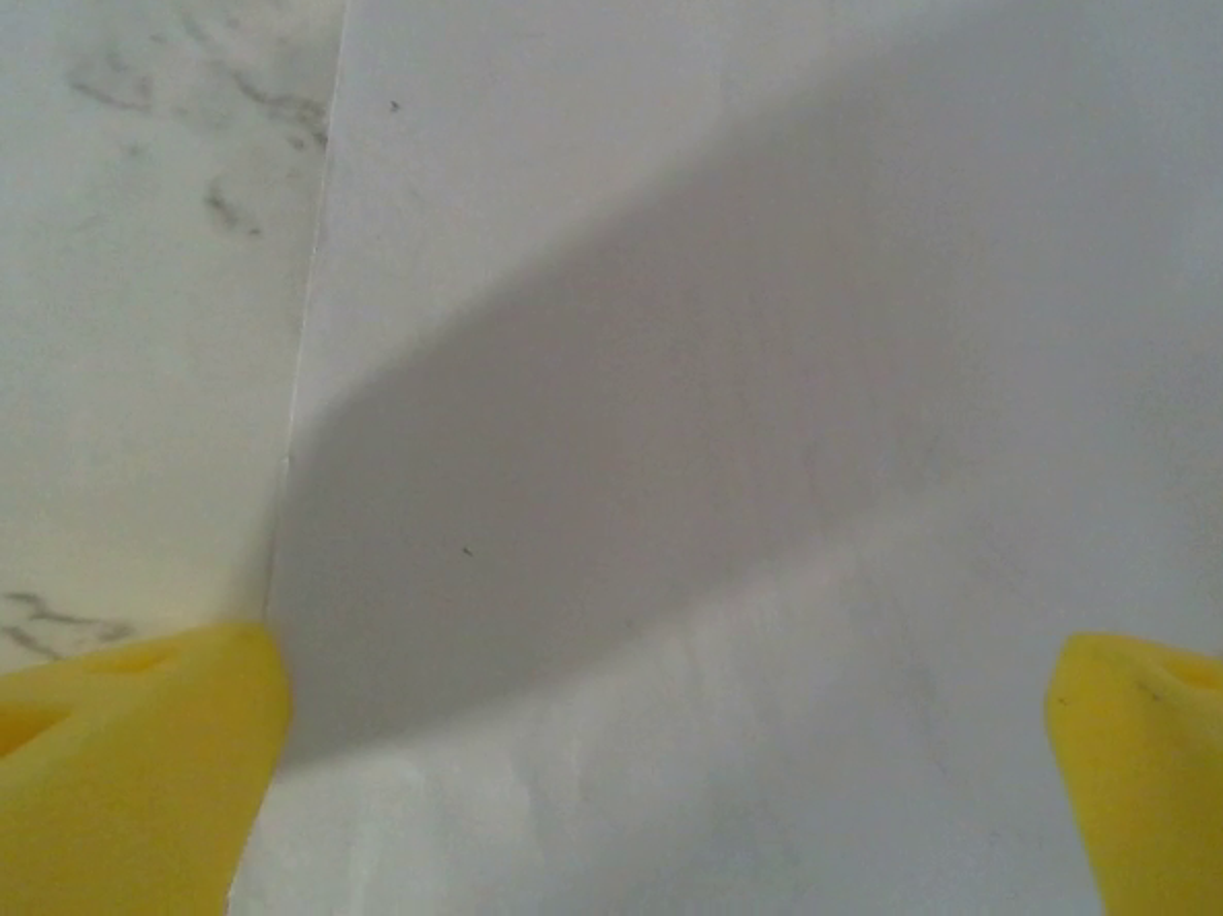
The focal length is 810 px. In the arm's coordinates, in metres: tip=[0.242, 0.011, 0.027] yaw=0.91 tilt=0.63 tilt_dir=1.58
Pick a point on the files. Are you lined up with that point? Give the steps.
Files: at (722, 444)
Where the gripper would land if lowered straight down: (597, 615)
Error right in the image ≈ 0.020 m
Error up in the image ≈ 0.022 m
Image right, in the arm's axes = (cos(yaw), sin(yaw)) = (cos(0.91), sin(0.91)) = (0.614, 0.790)
Image up, in the arm's axes = (-sin(yaw), cos(yaw)) = (-0.790, 0.614)
Move = error right · image right + error up · image up = 0.020 · (0.614, 0.790) + 0.022 · (-0.790, 0.614) = (-0.005, 0.029) m
Target = tip + move = (0.242, 0.011) + (-0.005, 0.029) = (0.237, 0.040) m
Length of the move = √((-0.005)² + 0.029²) = 0.029 m
Lined up (within 0.02 m)? 0.029 ≥ 0.02, so no
